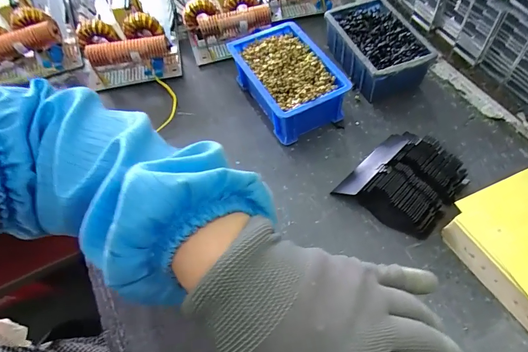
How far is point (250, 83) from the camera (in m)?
0.390
